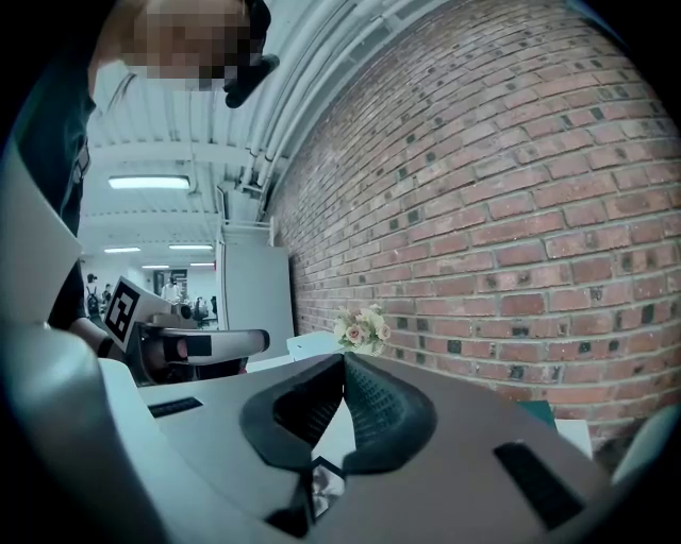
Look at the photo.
The spot at 347,371 lies at roughly 9.7 cm from the camera.
The spot at 244,377 lies at roughly 6.3 cm from the camera.
The spot at 230,336 lies at roughly 13.4 cm from the camera.
The spot at 427,245 lies at roughly 47.3 cm from the camera.
The spot at 199,294 lies at roughly 349.1 cm from the camera.
The spot at 231,341 lies at roughly 13.2 cm from the camera.
